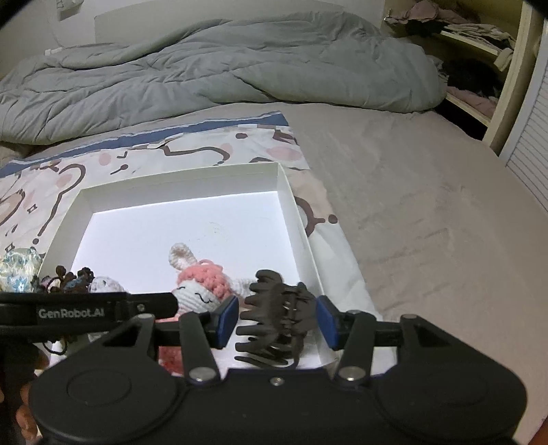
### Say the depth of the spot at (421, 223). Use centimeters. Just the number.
37.7

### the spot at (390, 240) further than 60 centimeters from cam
no

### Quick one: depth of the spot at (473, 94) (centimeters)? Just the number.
66.0

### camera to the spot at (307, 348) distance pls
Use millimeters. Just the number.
217

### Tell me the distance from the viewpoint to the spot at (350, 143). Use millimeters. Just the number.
533

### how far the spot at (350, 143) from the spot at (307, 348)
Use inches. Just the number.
18.3

